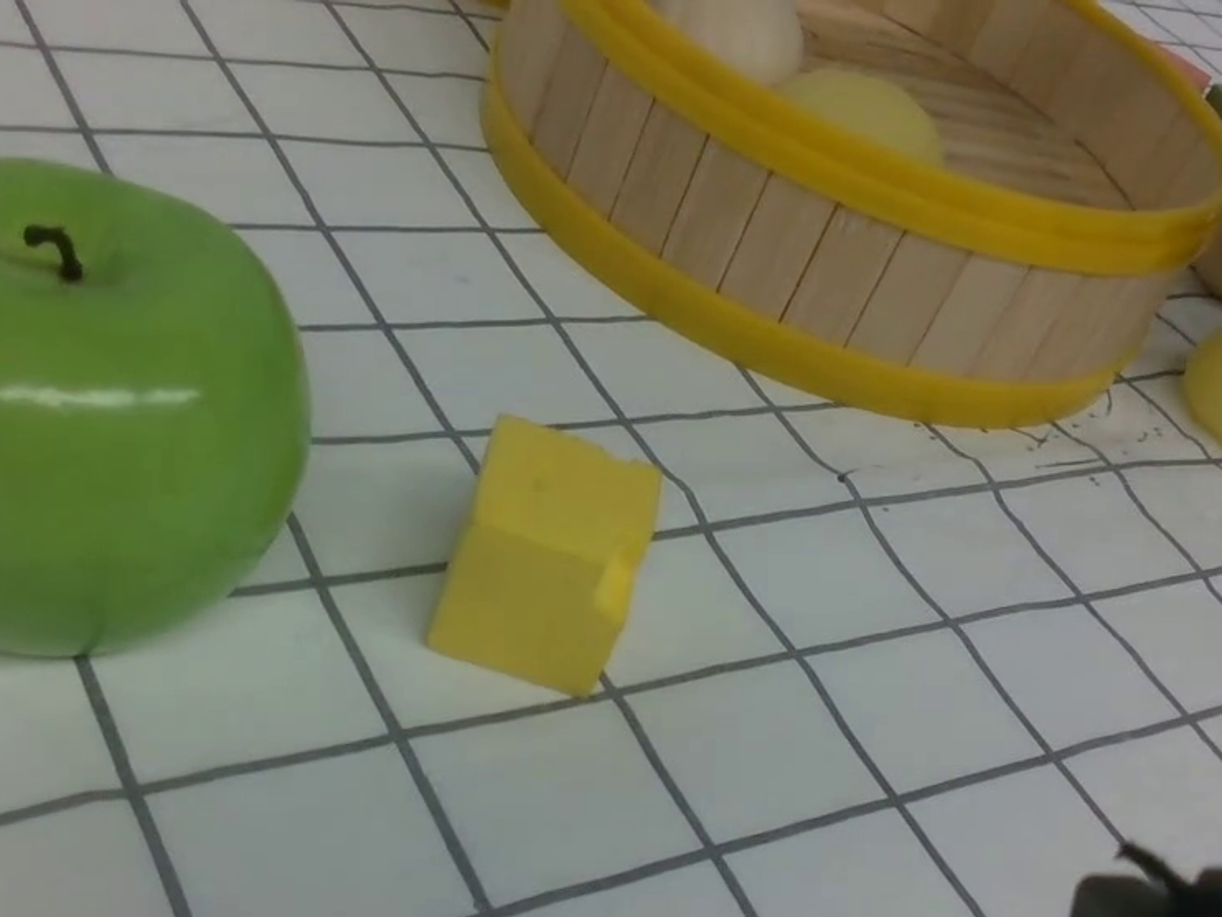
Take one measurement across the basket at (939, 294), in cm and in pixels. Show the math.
Real size ≈ 18.4 cm
Edge pixels: (531, 213), (1221, 213)
Apparent size = 1221 - 531 = 690 px
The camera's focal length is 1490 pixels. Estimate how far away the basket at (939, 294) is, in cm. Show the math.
Distance from the camera = focal length · real size / apparent size = 1490 · 18.4 / 690 = 39.7 cm
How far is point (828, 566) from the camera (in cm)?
34.2
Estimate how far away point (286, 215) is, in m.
0.367
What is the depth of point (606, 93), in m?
0.377
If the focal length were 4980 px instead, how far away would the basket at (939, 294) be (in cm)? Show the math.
Distance from the camera = focal length · real size / apparent size = 4980 · 18.4 / 690 = 132.8 cm
